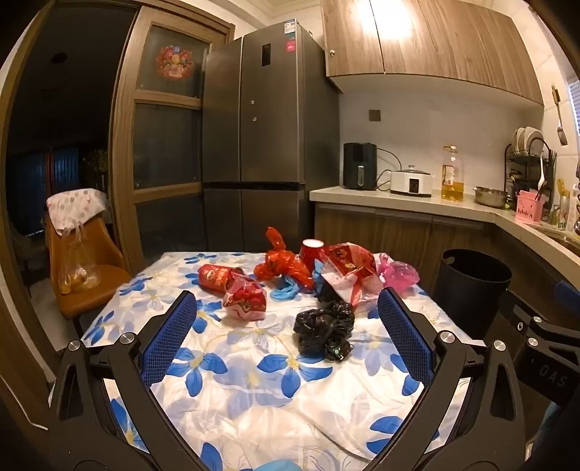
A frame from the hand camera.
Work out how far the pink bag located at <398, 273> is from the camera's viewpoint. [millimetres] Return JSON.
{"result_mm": 441}
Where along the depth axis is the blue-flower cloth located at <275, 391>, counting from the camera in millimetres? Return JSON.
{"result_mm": 227}
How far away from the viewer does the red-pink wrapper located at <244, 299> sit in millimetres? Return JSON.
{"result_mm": 351}
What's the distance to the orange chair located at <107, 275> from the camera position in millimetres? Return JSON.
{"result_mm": 838}
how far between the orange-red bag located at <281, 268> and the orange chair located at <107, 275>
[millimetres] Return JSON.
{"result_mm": 991}
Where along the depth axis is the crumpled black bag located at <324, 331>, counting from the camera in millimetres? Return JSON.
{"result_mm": 283}
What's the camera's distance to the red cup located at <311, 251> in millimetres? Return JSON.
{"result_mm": 520}
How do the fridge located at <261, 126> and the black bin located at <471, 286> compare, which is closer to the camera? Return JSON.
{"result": "black bin"}
